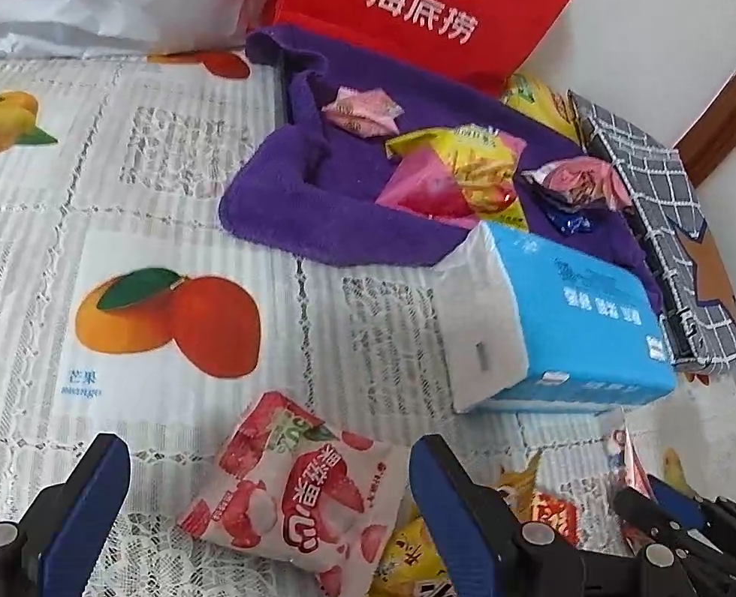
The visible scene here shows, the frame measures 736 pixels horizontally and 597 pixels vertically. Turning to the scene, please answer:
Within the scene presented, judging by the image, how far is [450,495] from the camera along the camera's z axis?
9.2cm

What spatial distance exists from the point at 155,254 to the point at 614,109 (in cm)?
65.3

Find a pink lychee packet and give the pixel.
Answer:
(302, 498)

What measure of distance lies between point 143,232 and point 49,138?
3.78 inches

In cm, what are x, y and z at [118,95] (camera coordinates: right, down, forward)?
(-15.8, -13.9, 25.2)

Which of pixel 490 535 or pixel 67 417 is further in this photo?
pixel 67 417

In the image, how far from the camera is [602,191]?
13.29 inches

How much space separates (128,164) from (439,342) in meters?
0.198

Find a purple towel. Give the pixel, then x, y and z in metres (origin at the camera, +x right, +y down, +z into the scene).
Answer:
(317,205), at (-0.023, -0.045, 0.218)

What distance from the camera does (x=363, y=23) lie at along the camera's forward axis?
1.108 feet

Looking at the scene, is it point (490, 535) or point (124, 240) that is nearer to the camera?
point (490, 535)

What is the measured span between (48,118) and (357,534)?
282 millimetres

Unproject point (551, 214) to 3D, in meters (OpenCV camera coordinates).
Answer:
(0.160, -0.071, 0.371)

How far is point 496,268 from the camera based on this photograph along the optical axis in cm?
22.0

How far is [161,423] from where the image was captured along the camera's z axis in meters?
0.161

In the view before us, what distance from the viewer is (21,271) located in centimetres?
16.4

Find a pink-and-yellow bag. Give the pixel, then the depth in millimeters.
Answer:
[460,168], 259 millimeters

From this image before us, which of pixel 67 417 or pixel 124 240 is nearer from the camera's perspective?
pixel 67 417

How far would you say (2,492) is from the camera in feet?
0.383

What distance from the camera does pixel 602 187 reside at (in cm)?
33.4
